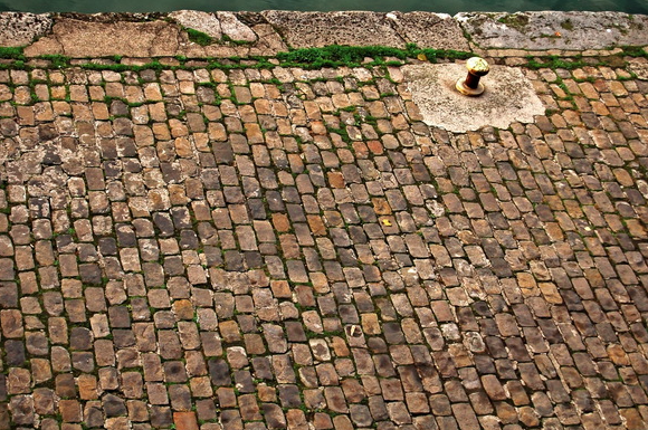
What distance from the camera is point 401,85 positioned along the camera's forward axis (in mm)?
8085

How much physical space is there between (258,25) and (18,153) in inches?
114

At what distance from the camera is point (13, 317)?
574cm

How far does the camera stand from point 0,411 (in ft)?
17.2

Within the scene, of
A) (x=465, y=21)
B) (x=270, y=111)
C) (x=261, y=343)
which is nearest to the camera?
(x=261, y=343)

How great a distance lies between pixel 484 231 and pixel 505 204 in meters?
0.42

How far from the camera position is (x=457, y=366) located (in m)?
6.01

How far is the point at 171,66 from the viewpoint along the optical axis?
305 inches

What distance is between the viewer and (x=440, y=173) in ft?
24.1

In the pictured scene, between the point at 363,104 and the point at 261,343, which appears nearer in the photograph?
the point at 261,343

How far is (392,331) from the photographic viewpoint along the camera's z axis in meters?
6.14

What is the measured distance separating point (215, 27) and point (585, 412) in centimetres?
511

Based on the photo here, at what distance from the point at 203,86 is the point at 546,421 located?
169 inches

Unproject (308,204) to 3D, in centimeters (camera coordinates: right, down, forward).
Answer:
(-13, -9, 688)

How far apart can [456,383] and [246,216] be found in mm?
2181

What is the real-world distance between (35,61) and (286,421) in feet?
13.8

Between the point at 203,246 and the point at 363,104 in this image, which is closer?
the point at 203,246

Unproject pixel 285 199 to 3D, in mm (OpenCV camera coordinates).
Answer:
(-330, -134, 6881)

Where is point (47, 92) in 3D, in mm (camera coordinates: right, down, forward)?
(-2489, -1106, 7239)

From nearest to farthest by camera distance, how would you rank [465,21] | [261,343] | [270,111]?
[261,343] < [270,111] < [465,21]

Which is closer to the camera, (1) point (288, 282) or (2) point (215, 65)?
(1) point (288, 282)

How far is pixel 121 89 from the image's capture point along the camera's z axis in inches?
293

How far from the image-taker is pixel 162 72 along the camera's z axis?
770 cm
